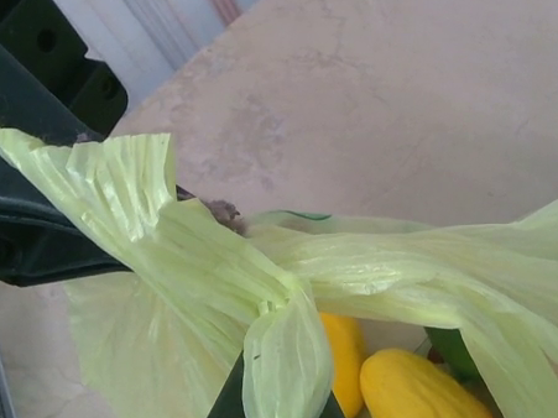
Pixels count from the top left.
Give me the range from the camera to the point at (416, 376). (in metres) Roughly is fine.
0.26

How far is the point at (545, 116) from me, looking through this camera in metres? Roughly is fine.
0.38

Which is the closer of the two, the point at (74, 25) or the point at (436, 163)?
point at (436, 163)

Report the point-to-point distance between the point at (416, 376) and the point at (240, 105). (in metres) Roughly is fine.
0.36

